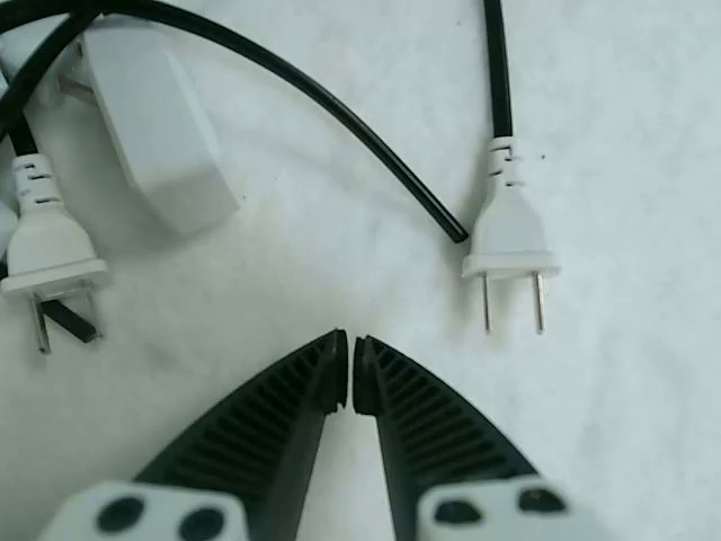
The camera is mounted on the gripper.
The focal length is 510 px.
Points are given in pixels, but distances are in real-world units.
The direct distance between the spot at (669,260) and the spot at (423,392) works out to 4.6 in.
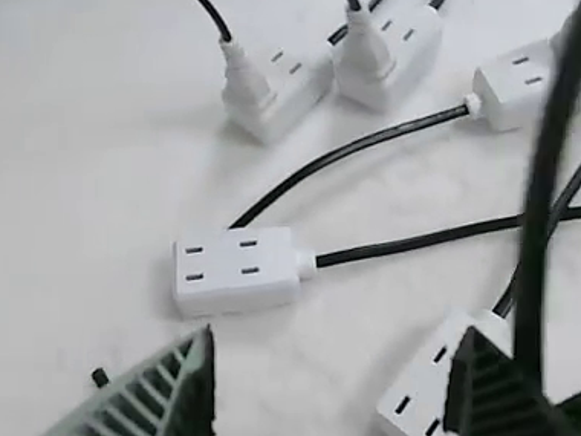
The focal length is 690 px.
The direct distance between the spot at (511,378) and the spot at (153,276) works out to 6.8 in.
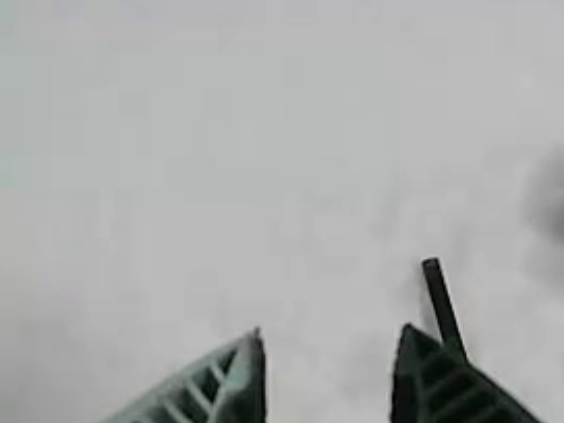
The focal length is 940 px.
The direct distance between the spot at (392,266) and the spot at (218,216) works out to 2.0 in.
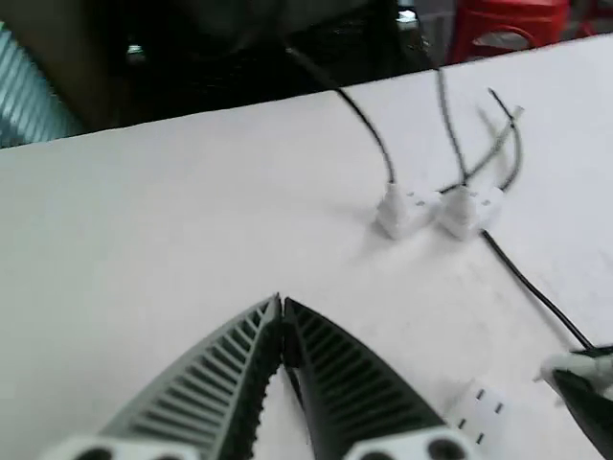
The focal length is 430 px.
The direct distance between the spot at (163,405) and the spot at (580,235) works out to 12.5 in.
